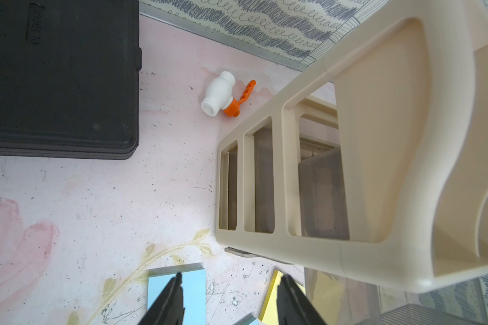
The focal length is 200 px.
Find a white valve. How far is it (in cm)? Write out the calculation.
Position in the image: (218, 100)
Edges: (206, 114), (232, 75)
Span in pixels = √((232 - 206)² + (114 - 75)²) = 47 px
Real span ≈ 7.6 cm
Depth = focal length × real span / span in pixels = 200 × 7.6 / 47 = 32.3 cm
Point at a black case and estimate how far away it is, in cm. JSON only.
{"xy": [44, 60], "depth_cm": 20.1}
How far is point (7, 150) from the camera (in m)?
0.200
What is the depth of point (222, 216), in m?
0.303
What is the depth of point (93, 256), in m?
0.243
